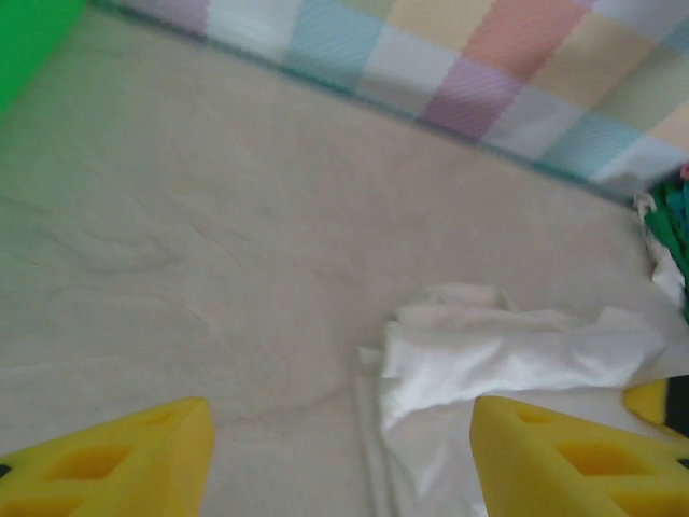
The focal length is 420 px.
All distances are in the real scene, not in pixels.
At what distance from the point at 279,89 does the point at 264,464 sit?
0.354 meters

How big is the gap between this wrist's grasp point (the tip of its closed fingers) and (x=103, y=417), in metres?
0.221

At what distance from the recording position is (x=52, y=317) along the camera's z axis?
0.267m

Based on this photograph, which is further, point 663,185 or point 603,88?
point 663,185

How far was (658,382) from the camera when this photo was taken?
32.0 centimetres

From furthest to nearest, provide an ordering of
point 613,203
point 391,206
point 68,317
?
point 613,203
point 391,206
point 68,317

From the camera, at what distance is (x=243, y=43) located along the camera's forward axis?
460 millimetres

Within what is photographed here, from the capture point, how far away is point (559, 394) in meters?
0.336

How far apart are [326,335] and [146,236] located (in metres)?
0.155

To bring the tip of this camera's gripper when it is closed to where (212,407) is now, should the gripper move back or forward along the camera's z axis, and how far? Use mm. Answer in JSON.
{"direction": "forward", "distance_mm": 182}

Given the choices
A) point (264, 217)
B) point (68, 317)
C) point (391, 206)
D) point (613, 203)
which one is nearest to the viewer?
point (68, 317)

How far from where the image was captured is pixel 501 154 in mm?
558

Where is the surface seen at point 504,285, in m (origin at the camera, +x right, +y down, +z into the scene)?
(0.165, 0.026, 0.418)

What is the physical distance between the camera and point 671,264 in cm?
49.5

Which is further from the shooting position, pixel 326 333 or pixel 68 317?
pixel 326 333

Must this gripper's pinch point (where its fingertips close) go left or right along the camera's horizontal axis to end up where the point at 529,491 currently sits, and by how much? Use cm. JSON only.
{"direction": "right", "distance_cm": 3.0}

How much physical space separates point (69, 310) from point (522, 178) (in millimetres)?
487

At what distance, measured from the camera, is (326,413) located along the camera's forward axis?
0.979 feet

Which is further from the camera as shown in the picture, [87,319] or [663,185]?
[663,185]

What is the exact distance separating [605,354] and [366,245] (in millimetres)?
213

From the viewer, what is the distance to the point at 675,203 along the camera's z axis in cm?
54.6

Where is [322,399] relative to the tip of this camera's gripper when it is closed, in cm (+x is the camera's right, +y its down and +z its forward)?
(-1.2, 6.4, 20.9)

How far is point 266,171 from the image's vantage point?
383 mm

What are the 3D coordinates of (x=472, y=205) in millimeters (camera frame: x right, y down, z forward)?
(146, -60, 460)

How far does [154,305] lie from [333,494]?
17.5cm

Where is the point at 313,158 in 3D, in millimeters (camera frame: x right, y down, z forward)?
(-24, -98, 411)
